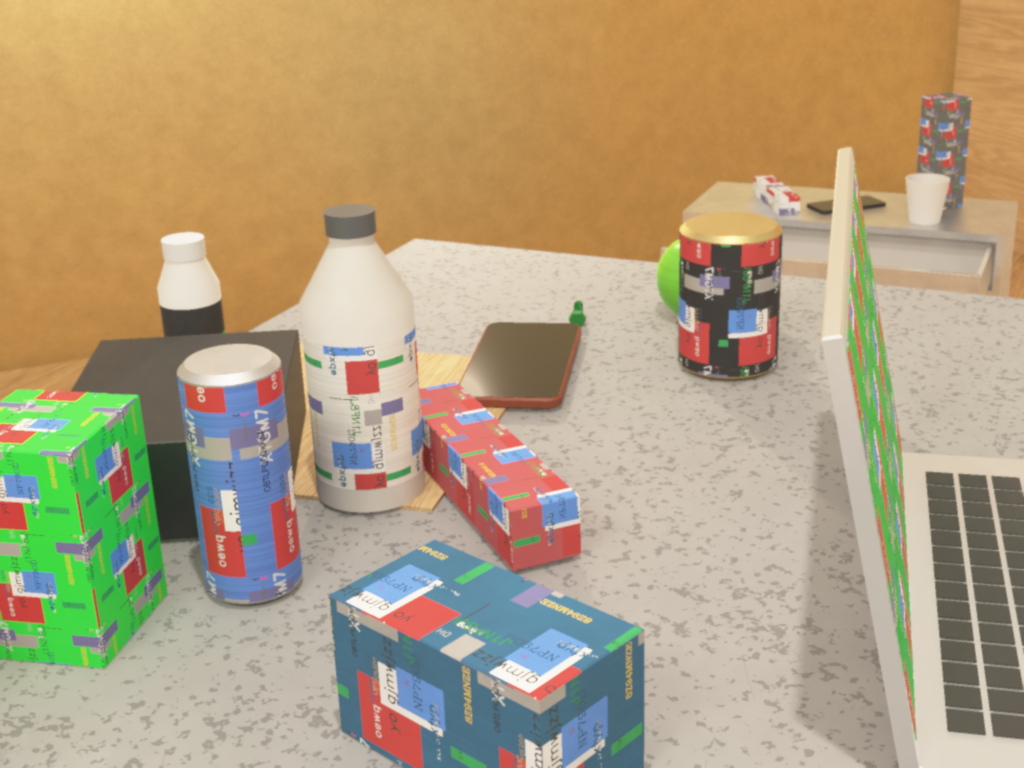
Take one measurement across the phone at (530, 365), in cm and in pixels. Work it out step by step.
True size: about 7.8 cm
Endpoints: (468, 364), (572, 366)
Apparent size = sqrt((572 - 468)^2 + (366 - 364)^2) = 104 px
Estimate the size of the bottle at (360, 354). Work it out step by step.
True size: about 18.5 cm
Endpoints: (347, 204), (375, 511)
Apparent size = sqrt((375 - 347)^2 + (511 - 204)^2) = 308 px
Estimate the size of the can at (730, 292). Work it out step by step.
True size: about 12.3 cm
Endpoints: (729, 380), (731, 212)
Apparent size = sqrt((731 - 729)^2 + (380 - 212)^2) = 168 px
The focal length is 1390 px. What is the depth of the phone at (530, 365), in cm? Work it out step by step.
Distance from the camera = focal length * true size / apparent size = 1390 * 7.8 / 104 = 104.2 cm
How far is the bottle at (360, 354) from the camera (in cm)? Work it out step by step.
Distance from the camera = focal length * true size / apparent size = 1390 * 18.5 / 308 = 83.5 cm
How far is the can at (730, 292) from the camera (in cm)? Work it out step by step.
Distance from the camera = focal length * true size / apparent size = 1390 * 12.3 / 168 = 101.8 cm
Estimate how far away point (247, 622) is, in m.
0.736
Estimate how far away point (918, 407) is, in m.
0.967
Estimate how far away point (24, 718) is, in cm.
66.3
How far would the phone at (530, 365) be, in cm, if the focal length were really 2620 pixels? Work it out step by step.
Distance from the camera = focal length * true size / apparent size = 2620 * 7.8 / 104 = 196.5 cm
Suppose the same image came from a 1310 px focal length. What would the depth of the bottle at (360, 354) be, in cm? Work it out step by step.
Distance from the camera = focal length * true size / apparent size = 1310 * 18.5 / 308 = 78.7 cm
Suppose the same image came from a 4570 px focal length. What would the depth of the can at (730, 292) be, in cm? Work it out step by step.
Distance from the camera = focal length * true size / apparent size = 4570 * 12.3 / 168 = 334.6 cm
